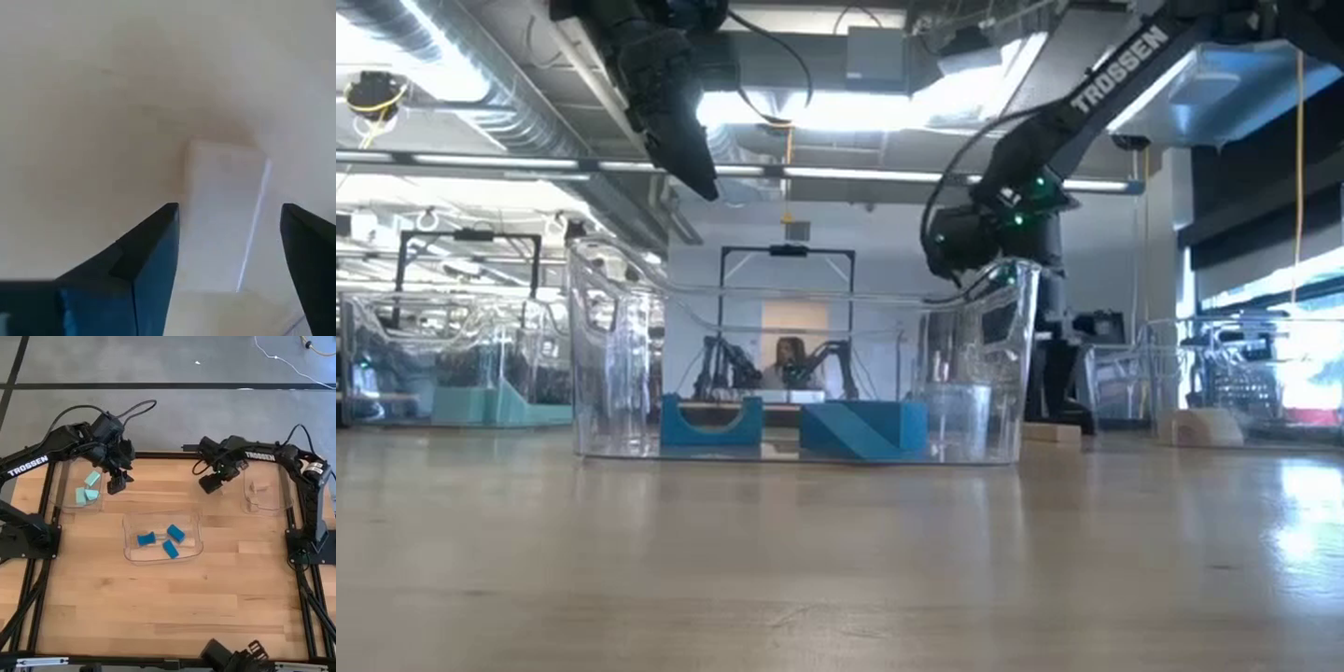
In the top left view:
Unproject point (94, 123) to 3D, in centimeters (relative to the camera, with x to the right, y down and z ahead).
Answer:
(-2.9, -1.8, 12.5)

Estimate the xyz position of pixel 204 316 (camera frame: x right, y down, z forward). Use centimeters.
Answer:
(2.0, 8.0, 16.0)

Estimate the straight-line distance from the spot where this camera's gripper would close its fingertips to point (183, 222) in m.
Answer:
0.031

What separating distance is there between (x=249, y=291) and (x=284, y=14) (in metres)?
0.134

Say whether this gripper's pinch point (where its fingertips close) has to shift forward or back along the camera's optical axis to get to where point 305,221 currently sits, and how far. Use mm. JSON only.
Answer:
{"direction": "back", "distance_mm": 26}

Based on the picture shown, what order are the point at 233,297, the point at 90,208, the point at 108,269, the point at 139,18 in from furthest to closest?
the point at 233,297 > the point at 90,208 > the point at 139,18 > the point at 108,269

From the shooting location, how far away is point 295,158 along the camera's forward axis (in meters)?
0.134

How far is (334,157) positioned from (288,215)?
64 mm

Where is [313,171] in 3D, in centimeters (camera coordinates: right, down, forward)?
(6.9, 0.2, 13.7)

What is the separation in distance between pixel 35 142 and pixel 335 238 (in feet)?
0.369

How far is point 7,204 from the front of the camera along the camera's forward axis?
0.438 ft

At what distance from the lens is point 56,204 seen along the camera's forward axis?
0.135 meters

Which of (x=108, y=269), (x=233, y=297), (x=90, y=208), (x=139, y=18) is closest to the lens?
(x=108, y=269)

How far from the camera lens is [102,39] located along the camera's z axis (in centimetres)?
11.5

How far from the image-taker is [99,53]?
11.7cm

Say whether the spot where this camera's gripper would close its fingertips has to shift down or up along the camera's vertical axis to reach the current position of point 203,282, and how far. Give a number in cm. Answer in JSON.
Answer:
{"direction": "down", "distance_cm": 3.7}

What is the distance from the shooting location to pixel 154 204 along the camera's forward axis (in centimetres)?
13.7

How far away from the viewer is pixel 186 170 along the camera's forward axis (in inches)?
5.13

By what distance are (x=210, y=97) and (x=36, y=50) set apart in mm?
67

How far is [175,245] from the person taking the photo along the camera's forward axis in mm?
94

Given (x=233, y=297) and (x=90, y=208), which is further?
(x=233, y=297)

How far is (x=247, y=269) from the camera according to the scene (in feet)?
0.499

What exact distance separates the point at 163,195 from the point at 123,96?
0.150ft

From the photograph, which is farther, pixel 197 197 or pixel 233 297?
pixel 233 297

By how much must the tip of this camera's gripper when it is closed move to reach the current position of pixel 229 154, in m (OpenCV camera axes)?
(0.003, -0.024, 0.018)

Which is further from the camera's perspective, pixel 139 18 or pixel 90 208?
pixel 90 208

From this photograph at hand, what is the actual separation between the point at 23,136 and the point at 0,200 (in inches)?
1.17
